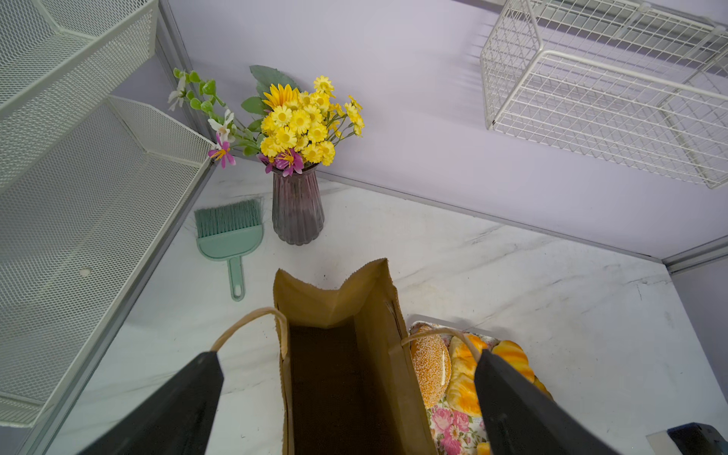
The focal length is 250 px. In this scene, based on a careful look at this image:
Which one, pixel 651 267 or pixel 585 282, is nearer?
pixel 585 282

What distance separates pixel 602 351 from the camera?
0.505m

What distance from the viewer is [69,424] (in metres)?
0.349

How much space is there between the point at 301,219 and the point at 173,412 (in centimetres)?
39.8

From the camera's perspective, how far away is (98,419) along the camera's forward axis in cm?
35.5

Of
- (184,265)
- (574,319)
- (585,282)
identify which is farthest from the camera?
(585,282)

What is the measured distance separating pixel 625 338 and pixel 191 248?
889 mm

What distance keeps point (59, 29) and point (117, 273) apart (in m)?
0.263

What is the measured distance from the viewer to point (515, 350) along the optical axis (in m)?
0.459

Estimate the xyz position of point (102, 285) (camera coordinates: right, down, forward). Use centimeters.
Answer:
(-32.4, 7.3, 32.3)

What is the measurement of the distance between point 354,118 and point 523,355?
478mm

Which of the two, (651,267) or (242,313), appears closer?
(242,313)

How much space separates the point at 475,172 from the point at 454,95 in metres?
0.180

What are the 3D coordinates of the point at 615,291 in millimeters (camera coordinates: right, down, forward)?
(584, 144, 578)

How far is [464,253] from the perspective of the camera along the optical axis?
0.572 m

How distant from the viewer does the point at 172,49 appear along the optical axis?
0.447 m

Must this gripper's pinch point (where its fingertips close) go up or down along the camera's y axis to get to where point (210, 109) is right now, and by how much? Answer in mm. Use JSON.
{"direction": "up", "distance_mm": 178}

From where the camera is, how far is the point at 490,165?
53.1 cm

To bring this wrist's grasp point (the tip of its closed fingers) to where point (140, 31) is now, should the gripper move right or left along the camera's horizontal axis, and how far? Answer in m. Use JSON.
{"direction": "left", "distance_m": 0.203}

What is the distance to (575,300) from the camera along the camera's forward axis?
55.3 cm

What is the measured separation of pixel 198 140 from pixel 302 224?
7.92 inches

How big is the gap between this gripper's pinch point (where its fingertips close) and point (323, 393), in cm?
36.6

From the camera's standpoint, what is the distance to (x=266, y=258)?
1.644ft

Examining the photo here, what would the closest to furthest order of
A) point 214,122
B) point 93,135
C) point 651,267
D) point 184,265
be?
point 214,122 → point 93,135 → point 184,265 → point 651,267

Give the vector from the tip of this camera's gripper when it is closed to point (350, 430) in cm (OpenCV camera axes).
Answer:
(-1.2, 23.7, 28.3)

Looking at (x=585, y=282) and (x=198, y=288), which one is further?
(x=585, y=282)

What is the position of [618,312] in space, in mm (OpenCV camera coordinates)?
(566, 179, 552)
